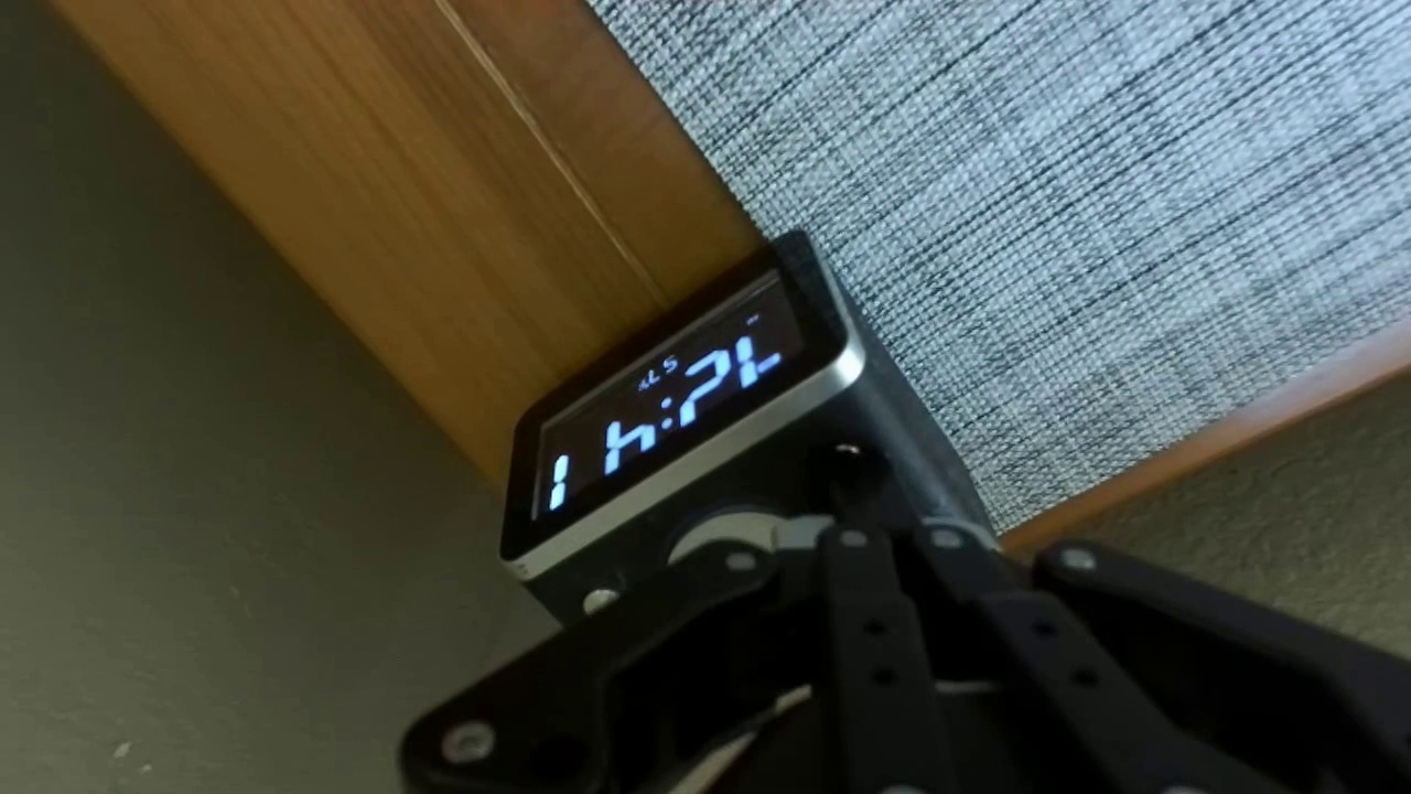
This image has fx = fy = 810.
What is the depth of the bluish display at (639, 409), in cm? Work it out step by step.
Actual span ≈ 7.8 cm
Endpoints: (539, 476), (790, 311)
Span in pixels = √((790 − 539)² + (476 − 311)²) = 300 px
Depth = focal length × actual span / span in pixels = 810 × 7.8 / 300 = 21.1 cm
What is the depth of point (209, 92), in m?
0.205
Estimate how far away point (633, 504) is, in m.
0.185
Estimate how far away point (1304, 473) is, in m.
0.310
